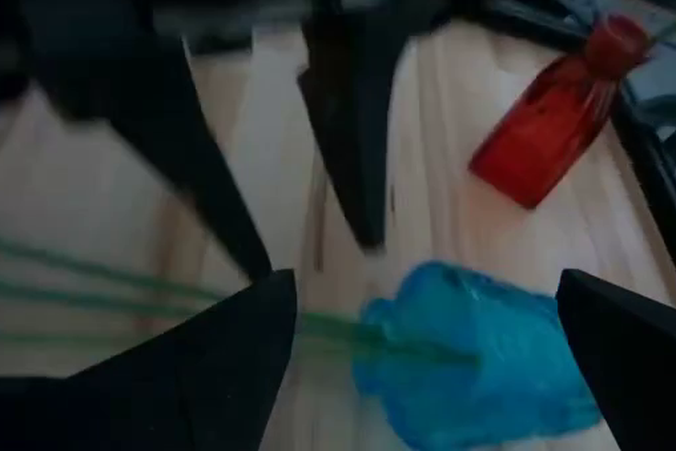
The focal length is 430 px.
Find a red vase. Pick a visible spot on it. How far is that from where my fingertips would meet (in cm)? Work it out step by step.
Where the fingertips would meet: pixel (433, 286), depth: about 10.9 cm
Red vase: pixel (544, 132), depth: about 24.0 cm
Forward = object depth - fingertip depth = 24.0 - 10.9 = 13.1 cm
Right of the fingertips: about 7.5 cm
Down from the fingertips: about -6.4 cm
Distance = sqrt(forward^2 + right^2 + down^2) = sqrt(13.1^2 + 7.5^2 + (-6.4)^2) = 16.4 cm
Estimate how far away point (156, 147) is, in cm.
10.7
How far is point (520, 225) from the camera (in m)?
0.261
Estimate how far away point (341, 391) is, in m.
0.178
